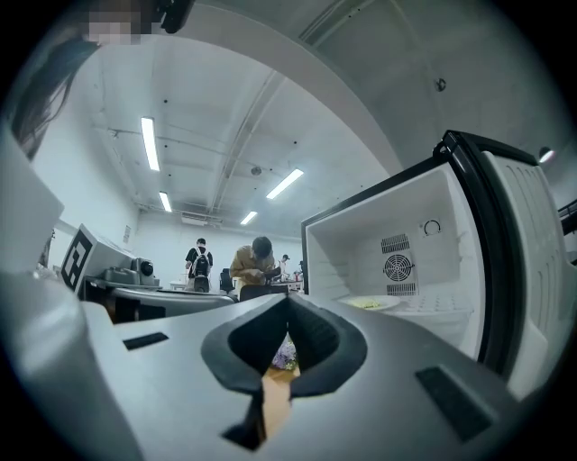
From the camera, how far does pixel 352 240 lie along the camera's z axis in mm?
483

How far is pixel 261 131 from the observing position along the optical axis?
221.6 cm

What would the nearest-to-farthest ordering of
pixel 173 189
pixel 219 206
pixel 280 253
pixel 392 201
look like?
pixel 392 201 → pixel 173 189 → pixel 219 206 → pixel 280 253

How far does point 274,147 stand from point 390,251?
2.906m

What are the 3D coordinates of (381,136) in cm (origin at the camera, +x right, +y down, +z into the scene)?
(86.4, -86.4, 98.1)

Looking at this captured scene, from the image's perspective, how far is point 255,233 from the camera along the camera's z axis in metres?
5.257

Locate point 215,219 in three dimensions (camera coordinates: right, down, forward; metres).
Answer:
(-2.632, -0.334, 4.474)

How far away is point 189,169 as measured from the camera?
269.7cm

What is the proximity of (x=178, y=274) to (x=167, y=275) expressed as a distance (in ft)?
1.292

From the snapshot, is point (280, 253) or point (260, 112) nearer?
point (260, 112)

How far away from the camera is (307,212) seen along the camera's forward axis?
513.5cm

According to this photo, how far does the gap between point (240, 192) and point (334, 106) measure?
3.515 metres

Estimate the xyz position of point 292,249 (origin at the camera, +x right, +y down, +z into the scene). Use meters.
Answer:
(0.127, 0.817, 5.172)

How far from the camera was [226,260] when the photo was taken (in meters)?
4.429

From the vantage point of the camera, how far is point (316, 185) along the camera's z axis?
3762mm

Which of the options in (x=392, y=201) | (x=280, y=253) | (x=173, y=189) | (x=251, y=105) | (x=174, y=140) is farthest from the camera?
(x=280, y=253)

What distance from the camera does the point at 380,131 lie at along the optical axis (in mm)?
940

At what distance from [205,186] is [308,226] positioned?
13.049 feet

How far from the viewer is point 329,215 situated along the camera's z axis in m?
0.336

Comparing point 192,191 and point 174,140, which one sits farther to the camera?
point 192,191

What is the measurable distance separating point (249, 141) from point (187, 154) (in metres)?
1.403

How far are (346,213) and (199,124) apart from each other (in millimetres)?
2869
